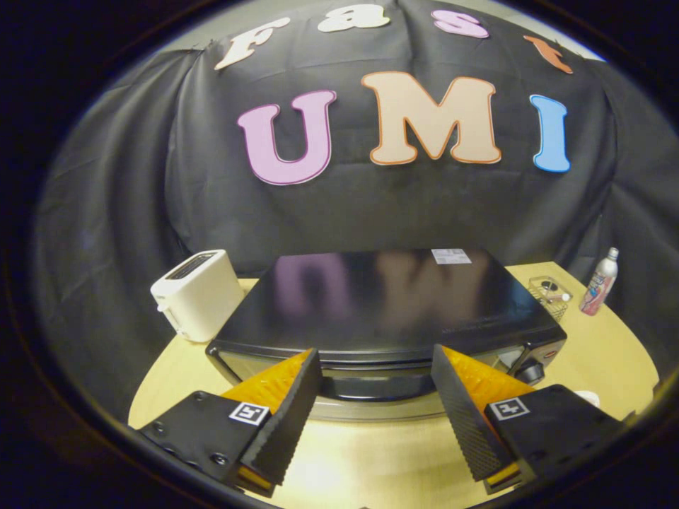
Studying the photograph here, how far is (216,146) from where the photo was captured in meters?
0.570

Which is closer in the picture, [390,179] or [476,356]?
[476,356]

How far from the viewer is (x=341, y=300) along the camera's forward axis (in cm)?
22.2

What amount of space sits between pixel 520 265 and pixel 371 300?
65.3cm

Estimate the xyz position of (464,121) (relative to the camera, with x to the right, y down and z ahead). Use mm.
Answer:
(294, -397, 432)

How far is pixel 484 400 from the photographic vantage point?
6.3 cm

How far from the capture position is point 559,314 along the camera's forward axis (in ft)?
0.991

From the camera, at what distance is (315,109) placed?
0.485 metres

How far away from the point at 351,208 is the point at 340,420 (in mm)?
538

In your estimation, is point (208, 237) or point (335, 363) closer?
point (335, 363)

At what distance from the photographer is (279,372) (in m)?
0.110

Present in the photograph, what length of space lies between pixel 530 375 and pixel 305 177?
0.639 meters

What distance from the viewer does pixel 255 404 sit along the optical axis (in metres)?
0.074

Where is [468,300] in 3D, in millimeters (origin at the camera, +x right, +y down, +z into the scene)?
(122, 50, 193)

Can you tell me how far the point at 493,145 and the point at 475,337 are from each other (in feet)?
1.912

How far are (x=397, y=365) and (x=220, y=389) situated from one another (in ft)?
1.172

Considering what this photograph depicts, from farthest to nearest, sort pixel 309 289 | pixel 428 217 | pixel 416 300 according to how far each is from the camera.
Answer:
pixel 428 217 → pixel 309 289 → pixel 416 300

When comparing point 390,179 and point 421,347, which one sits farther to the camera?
point 390,179

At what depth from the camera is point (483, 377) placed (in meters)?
0.083

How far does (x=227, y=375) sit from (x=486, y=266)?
329 millimetres

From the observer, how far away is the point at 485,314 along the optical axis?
169 millimetres

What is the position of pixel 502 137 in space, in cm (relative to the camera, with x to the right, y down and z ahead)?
(41.1, -37.2, 42.5)

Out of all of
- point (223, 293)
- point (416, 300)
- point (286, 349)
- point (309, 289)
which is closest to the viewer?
point (286, 349)
